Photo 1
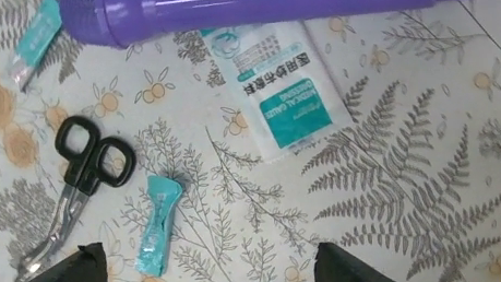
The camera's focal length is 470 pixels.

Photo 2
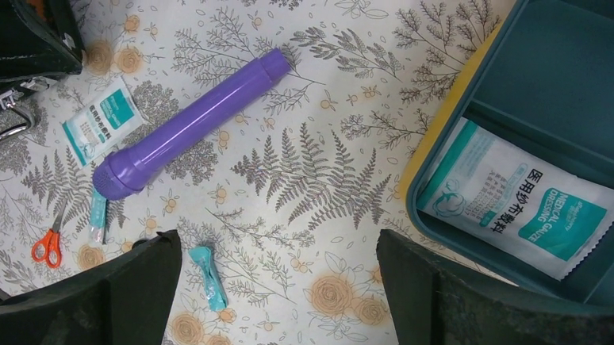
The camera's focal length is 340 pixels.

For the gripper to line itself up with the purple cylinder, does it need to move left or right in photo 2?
left
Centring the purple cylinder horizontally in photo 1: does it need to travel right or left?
right
